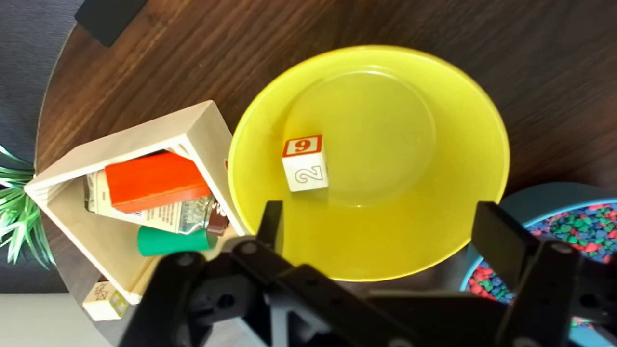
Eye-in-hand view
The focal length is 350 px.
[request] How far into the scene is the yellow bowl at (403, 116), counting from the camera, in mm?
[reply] Roughly 264 mm
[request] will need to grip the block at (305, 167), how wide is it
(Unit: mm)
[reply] Roughly 31 mm
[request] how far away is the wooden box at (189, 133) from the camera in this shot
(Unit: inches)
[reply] Roughly 8.8 in
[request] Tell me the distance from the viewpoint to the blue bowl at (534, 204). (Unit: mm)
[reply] Roughly 261 mm
